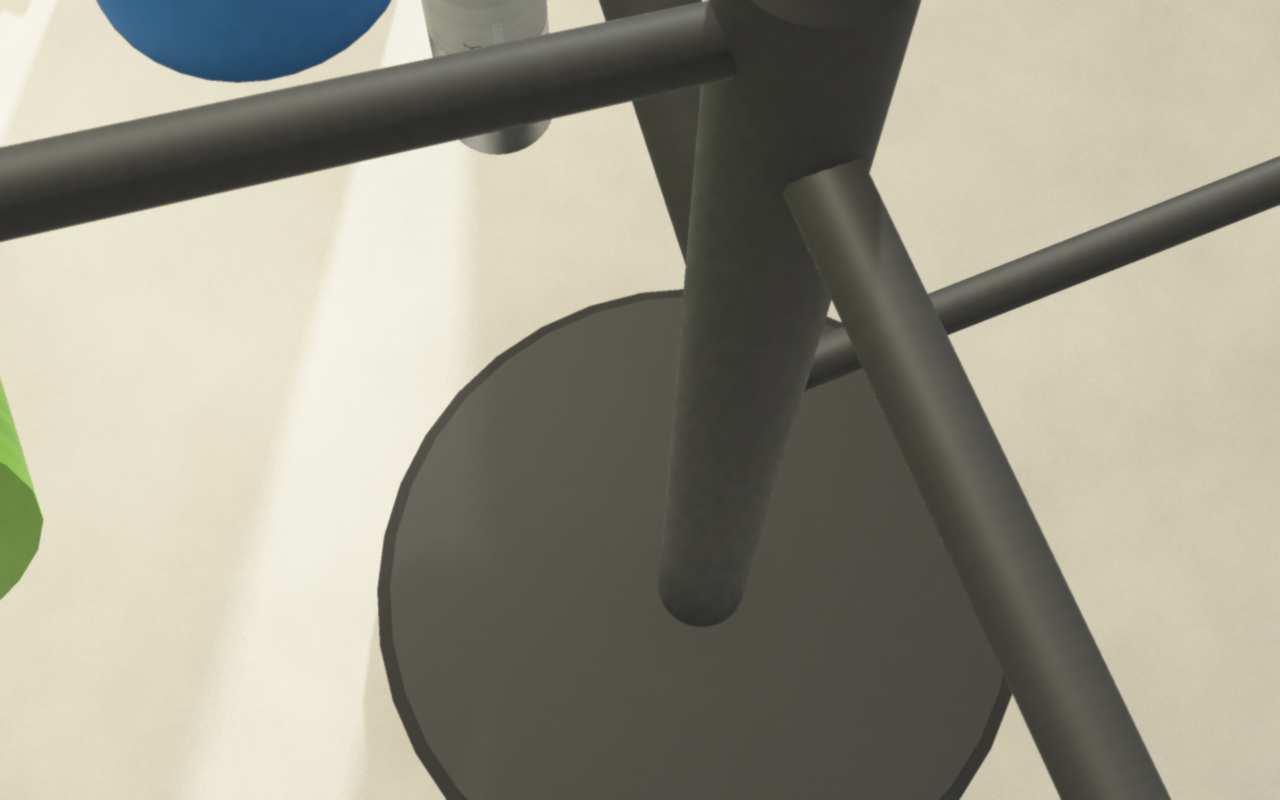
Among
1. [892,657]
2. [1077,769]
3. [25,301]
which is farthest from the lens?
[25,301]

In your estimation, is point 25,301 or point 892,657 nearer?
point 892,657

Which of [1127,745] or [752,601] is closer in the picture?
[1127,745]

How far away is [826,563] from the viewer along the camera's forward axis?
35.6 centimetres

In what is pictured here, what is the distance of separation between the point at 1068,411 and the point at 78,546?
8.30 inches

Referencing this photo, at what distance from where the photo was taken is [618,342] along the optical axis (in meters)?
0.370

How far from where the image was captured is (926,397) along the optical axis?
0.491 ft

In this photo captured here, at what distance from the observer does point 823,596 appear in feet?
1.160

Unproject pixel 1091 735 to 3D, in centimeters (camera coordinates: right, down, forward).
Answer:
(3.5, 2.6, 13.9)

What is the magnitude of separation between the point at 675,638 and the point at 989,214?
0.400 feet

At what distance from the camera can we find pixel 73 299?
15.24 inches

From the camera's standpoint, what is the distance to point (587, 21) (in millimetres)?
410

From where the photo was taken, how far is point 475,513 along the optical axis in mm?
358

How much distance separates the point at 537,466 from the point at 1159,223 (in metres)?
0.157

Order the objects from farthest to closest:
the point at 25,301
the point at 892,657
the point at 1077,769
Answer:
1. the point at 25,301
2. the point at 892,657
3. the point at 1077,769

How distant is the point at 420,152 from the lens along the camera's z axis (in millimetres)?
399

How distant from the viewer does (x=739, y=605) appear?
0.353 m

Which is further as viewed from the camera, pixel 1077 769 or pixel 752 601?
pixel 752 601

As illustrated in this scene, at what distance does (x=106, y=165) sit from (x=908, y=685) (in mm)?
249

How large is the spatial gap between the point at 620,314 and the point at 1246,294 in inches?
5.45

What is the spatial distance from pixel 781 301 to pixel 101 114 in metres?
0.260

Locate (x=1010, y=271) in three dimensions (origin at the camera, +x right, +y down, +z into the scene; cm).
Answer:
(5.0, -1.7, 23.9)

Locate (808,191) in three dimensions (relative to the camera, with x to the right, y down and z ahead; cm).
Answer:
(1.5, -1.9, 15.8)
